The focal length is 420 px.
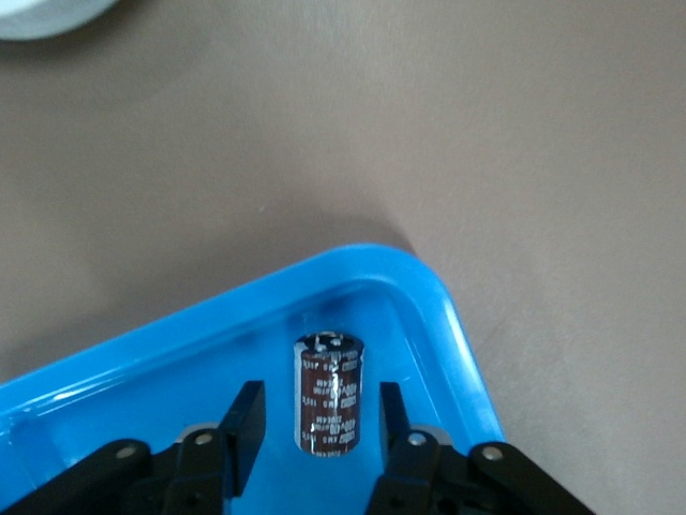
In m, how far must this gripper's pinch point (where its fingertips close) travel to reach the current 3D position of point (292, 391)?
0.041

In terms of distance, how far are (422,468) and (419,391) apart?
3.85 inches

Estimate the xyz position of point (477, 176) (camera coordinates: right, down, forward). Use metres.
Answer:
(0.057, -0.037, 0.180)

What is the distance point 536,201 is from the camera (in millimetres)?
180

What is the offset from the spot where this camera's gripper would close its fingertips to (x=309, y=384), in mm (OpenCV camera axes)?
(-5, -12, 6)

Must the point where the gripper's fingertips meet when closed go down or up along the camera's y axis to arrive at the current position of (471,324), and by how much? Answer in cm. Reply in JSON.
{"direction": "up", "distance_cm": 3.3}

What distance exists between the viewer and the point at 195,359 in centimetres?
20.2

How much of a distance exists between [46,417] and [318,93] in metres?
0.213

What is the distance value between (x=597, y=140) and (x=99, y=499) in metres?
0.210

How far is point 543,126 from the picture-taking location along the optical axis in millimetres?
174

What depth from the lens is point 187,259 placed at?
0.640 feet

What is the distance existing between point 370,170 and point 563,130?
83 millimetres

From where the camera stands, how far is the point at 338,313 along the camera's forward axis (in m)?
0.193

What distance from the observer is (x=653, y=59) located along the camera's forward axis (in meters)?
0.167

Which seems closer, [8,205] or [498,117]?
[498,117]

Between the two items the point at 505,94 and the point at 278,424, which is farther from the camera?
the point at 278,424

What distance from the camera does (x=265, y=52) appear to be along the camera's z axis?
17.6 cm

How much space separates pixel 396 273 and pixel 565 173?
8.9 cm

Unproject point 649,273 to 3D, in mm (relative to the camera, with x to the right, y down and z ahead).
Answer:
(134, 5, 182)

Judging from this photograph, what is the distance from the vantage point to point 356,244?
0.619ft

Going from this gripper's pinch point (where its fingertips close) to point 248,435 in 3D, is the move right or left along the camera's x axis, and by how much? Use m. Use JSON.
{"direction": "left", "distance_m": 0.022}

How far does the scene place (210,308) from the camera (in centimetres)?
16.5

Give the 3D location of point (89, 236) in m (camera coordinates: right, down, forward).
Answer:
(-0.122, -0.012, 0.196)

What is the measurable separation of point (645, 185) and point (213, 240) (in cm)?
19.1
